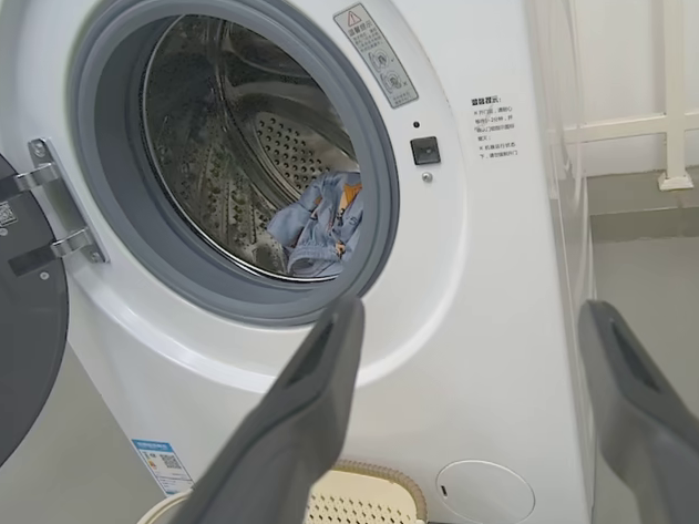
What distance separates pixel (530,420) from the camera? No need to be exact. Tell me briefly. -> Somewhere near 48cm.
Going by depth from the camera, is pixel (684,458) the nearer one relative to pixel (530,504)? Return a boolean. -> True
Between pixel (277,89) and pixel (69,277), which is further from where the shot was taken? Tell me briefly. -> Pixel (277,89) is the farther one.
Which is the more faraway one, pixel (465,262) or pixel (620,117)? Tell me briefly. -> The more distant is pixel (620,117).
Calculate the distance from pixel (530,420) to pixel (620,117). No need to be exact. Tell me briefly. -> My estimate is 83cm.
